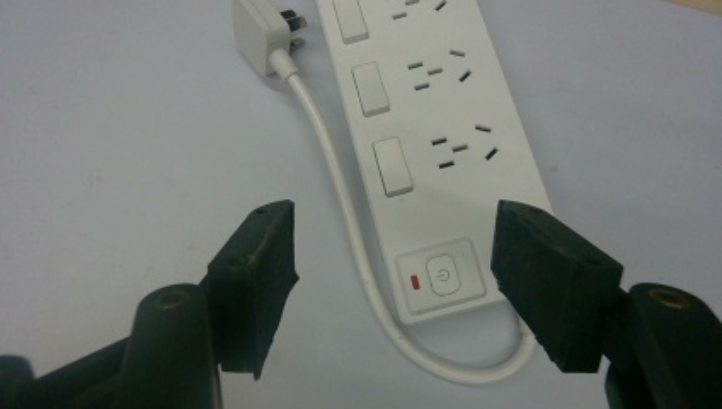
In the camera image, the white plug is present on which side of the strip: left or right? left
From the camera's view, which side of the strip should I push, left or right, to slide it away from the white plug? left
